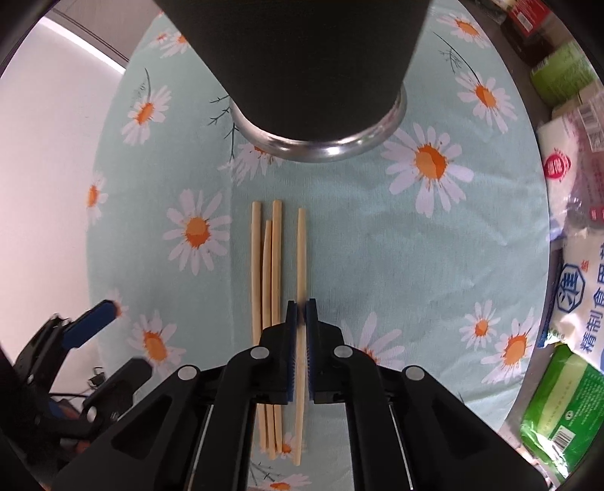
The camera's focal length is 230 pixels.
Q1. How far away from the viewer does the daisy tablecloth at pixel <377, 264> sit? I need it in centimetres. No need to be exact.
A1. Estimated at 13cm.

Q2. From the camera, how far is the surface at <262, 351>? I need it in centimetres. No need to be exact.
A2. It's roughly 8cm from the lens.

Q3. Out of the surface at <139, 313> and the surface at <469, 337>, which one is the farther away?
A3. The surface at <139, 313> is deeper.

